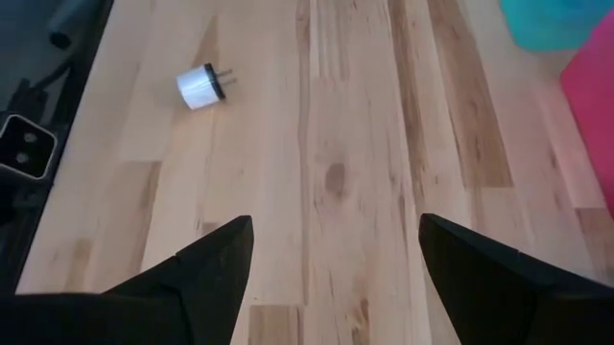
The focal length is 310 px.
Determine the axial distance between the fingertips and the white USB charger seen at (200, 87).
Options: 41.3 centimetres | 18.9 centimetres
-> 18.9 centimetres
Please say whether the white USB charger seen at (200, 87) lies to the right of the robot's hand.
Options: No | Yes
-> No
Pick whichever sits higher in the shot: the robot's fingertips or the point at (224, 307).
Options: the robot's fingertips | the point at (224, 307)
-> the robot's fingertips
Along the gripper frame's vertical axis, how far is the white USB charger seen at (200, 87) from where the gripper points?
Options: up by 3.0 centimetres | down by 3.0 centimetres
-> up by 3.0 centimetres
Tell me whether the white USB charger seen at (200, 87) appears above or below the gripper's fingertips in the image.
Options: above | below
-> above
